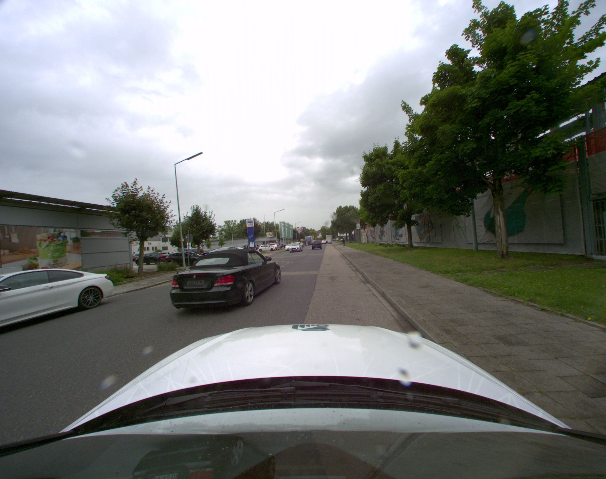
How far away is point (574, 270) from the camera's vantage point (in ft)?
19.2

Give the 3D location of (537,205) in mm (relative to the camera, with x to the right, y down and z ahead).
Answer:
(9620, -1349, 9464)

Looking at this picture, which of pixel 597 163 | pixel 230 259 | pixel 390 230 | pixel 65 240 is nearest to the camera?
pixel 230 259

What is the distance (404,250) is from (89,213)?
2292cm

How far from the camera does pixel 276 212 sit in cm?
4985

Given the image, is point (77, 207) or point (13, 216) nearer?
point (13, 216)

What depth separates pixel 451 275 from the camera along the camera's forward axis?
696 centimetres

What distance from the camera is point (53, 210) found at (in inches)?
546

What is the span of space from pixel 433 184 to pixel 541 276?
7706mm

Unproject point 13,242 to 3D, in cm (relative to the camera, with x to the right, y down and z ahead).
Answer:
(-1546, 25, 1195)

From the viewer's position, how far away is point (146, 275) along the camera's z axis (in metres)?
14.9

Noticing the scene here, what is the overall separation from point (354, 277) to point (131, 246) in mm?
19624

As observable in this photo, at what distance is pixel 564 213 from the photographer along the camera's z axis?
8443mm

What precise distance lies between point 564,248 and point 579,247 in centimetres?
55

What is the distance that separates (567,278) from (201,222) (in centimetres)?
2747

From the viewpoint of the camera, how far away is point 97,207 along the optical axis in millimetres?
15497

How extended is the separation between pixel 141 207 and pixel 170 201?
5.96 feet

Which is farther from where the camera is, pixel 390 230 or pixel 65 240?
pixel 390 230

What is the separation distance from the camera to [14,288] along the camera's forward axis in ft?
17.2

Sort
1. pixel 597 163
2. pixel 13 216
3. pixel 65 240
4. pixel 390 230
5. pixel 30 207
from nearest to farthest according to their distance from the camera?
pixel 597 163, pixel 13 216, pixel 30 207, pixel 65 240, pixel 390 230

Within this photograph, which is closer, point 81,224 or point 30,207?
point 30,207

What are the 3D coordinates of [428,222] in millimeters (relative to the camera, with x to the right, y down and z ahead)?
(10561, -1352, 19780)

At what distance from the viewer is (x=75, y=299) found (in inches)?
255
